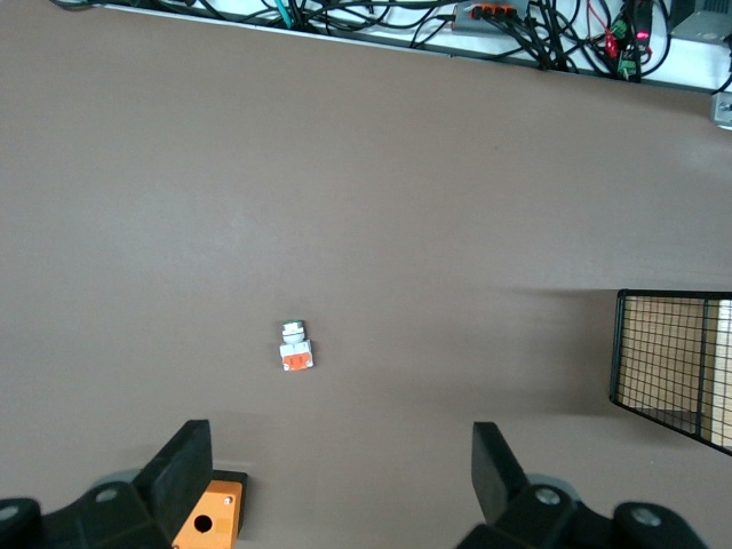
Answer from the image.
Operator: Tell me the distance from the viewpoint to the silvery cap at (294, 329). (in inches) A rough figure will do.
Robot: 23
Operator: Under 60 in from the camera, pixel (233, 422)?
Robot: yep
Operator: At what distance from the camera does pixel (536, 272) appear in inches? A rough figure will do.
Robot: 24
